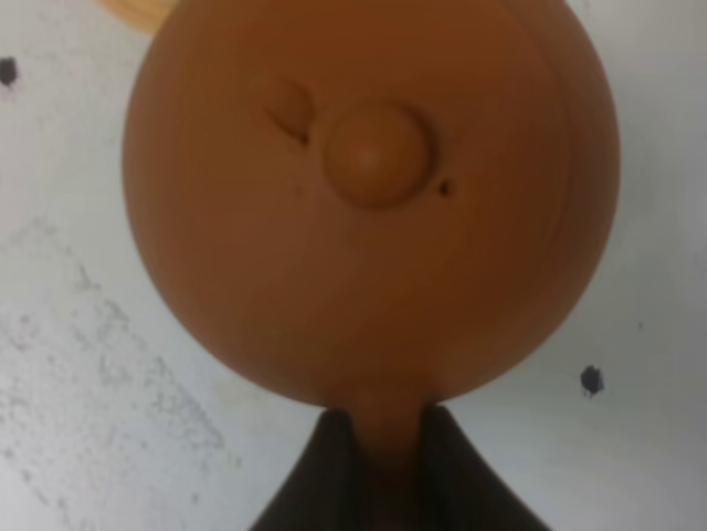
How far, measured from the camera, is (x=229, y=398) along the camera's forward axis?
234mm

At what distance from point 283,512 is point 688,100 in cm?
24.2

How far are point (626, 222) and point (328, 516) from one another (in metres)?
0.21

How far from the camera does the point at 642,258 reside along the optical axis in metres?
0.26

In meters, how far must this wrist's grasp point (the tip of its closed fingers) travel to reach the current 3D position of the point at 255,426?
0.12

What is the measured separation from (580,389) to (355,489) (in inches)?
6.64

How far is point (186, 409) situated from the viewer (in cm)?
23.2

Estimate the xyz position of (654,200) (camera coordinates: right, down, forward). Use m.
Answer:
(0.113, -0.025, 0.256)

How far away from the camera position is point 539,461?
246 mm

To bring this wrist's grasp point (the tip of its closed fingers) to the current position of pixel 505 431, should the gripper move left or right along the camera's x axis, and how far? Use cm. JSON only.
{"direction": "right", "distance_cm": 5.2}

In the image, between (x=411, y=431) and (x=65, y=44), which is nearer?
(x=411, y=431)

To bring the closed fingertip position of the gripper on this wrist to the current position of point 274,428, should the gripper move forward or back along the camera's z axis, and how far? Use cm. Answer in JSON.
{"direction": "forward", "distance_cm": 11.5}

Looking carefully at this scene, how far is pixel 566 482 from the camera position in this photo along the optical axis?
24.7 centimetres

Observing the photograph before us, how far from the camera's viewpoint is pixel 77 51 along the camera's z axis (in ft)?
0.76

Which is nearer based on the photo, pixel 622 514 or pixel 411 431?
pixel 411 431

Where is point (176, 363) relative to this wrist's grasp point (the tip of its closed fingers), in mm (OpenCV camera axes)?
(-64, 3, 112)

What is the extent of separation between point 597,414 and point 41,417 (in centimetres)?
19.5

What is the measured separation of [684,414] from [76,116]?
0.796 feet

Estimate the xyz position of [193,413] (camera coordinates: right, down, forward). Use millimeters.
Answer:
(-55, 50, 232)

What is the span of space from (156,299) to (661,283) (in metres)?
0.18

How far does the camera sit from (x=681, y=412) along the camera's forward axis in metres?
0.25

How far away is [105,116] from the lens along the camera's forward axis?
23.2 centimetres

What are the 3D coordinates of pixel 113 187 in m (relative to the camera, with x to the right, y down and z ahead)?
(-0.083, -0.027, 0.232)

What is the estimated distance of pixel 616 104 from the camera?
25.6 cm
